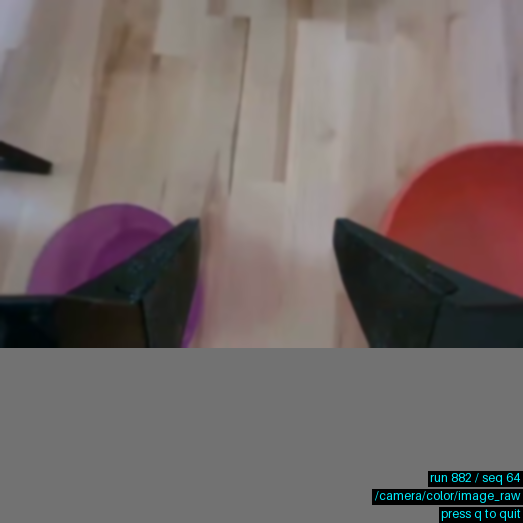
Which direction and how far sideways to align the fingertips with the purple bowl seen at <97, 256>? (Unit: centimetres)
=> Left: 12.4 centimeters
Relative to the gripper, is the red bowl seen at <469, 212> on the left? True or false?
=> False
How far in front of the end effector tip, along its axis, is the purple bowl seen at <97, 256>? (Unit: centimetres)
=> Roughly 11.7 centimeters
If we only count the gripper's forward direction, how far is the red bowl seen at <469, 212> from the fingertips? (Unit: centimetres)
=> Roughly 11.2 centimeters
